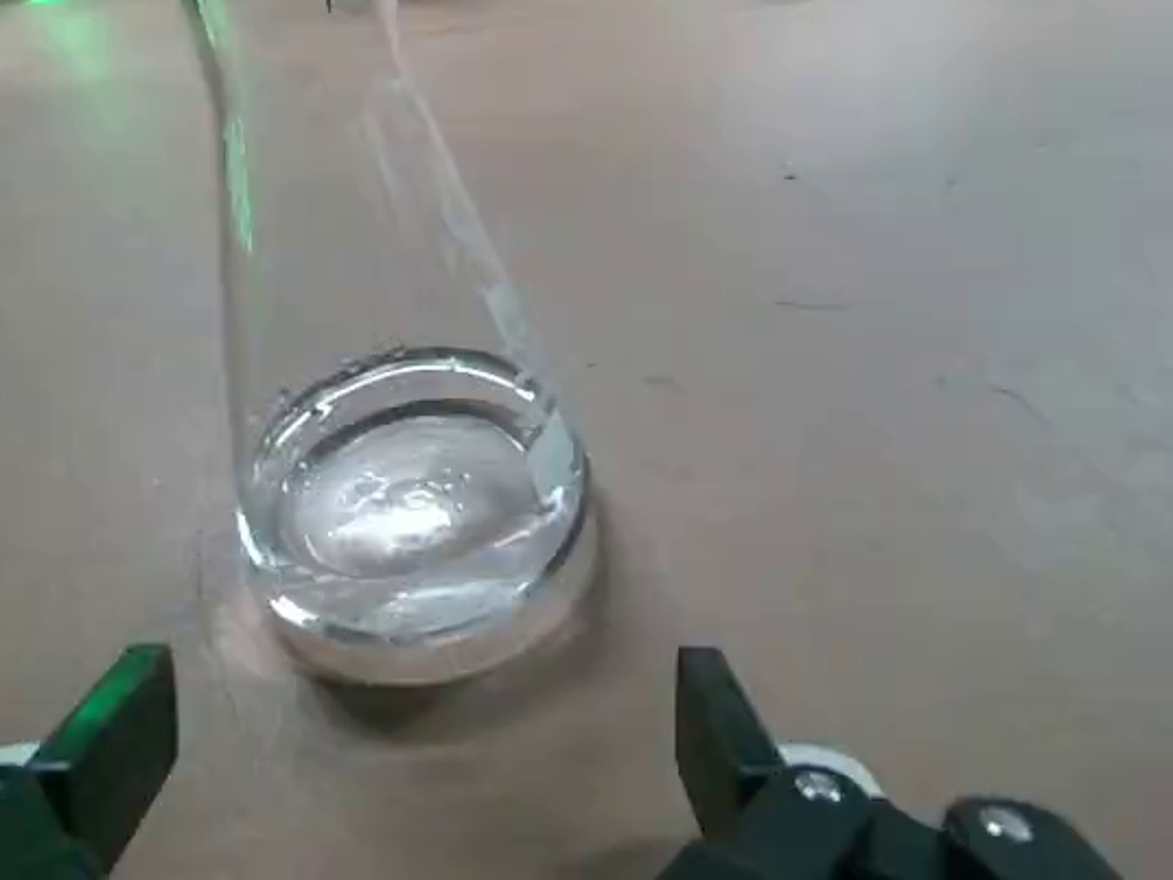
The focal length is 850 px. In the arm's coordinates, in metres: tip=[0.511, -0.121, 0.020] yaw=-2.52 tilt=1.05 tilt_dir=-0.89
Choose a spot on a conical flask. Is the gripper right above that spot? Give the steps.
Conical flask: pixel (379, 399)
Going straight down, the gripper lands at: (450, 717)
Offset right in the picture ≈ -0.020 m
Offset up in the picture ≈ 0.091 m
Picture right, in the arm's axes = (cos(yaw), sin(yaw)) = (cos(-2.52), sin(-2.52)) = (-0.813, -0.582)
Picture up, in the arm's axes = (-sin(yaw), cos(yaw)) = (0.582, -0.813)
Move = offset right * picture right + offset up * picture up = -0.020 * (-0.813, -0.582) + 0.091 * (0.582, -0.813) = (0.069, -0.062) m
New position = tip + move = (0.511, -0.121) + (0.069, -0.062) = (0.580, -0.183) m
Distance to move = sqrt(0.069^2 + (-0.062)^2) = 0.093 m
Lined up (within 0.02 m)? 0.093 >= 0.02, so no
